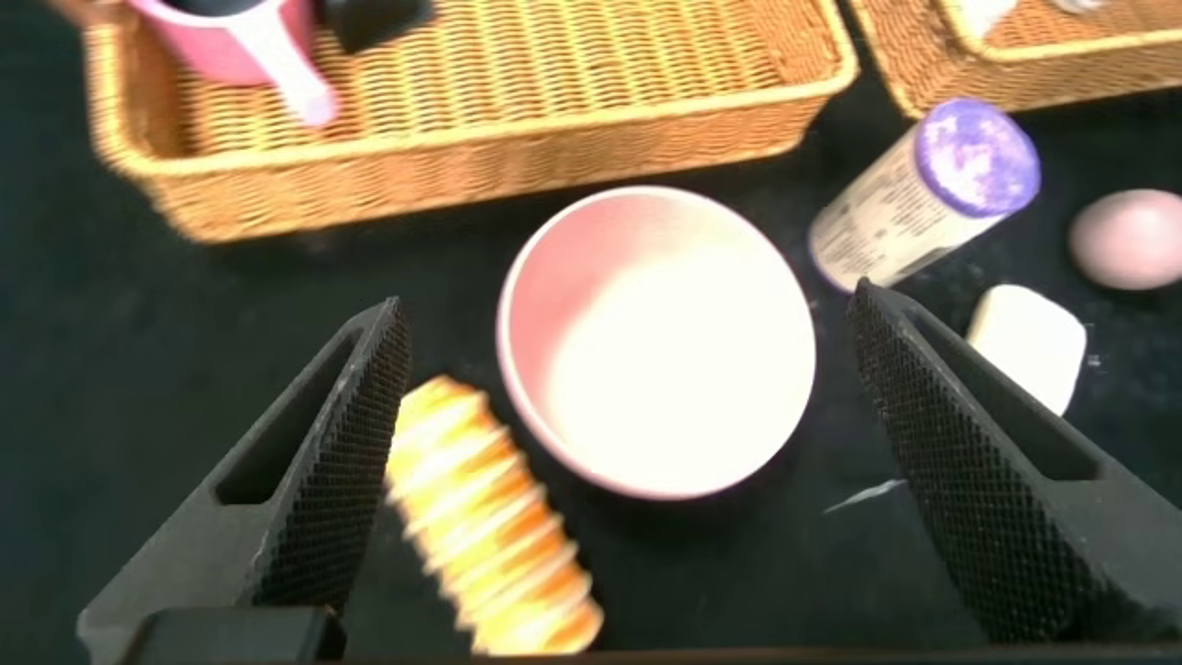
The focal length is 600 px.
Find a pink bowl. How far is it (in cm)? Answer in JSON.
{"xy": [658, 348], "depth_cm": 34.8}
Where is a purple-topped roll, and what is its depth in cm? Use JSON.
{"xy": [953, 178], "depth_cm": 28.0}
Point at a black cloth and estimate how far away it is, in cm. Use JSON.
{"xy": [161, 331], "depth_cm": 31.1}
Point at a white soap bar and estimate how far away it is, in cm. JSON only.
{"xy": [1027, 335], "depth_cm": 36.7}
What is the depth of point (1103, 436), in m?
0.38
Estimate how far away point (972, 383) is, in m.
0.09
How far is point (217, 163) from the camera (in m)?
0.27
